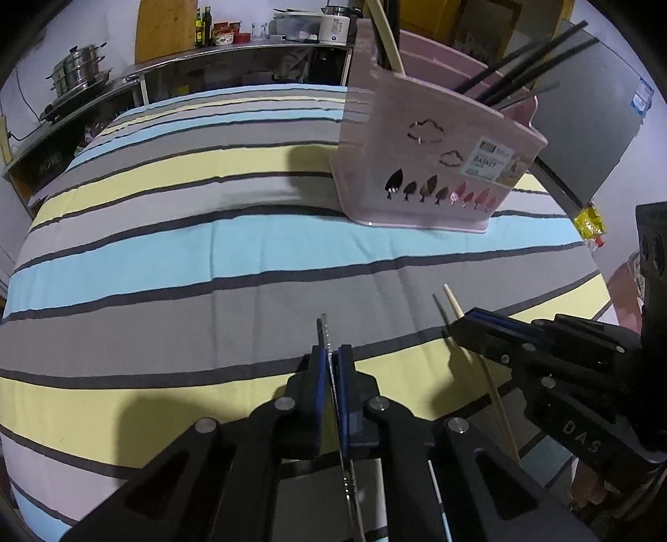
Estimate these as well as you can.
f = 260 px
Which is more close to camera, the spot at [218, 211] or the spot at [325, 346]? Tell me briefly. Pretty sure it's the spot at [325, 346].
Looking at this photo, is the spot at [220, 420] farther from the camera than the spot at [264, 249]? No.
Depth of the spot at [467, 398] from the viewer? Tell me briefly. 12.6 centimetres from the camera.
distance from camera to the spot at [138, 442]? Tell me briefly. I'd say 8.5 centimetres.
What distance is the spot at [308, 324] from the camera at? Tell me briefly. Around 13.5 centimetres.
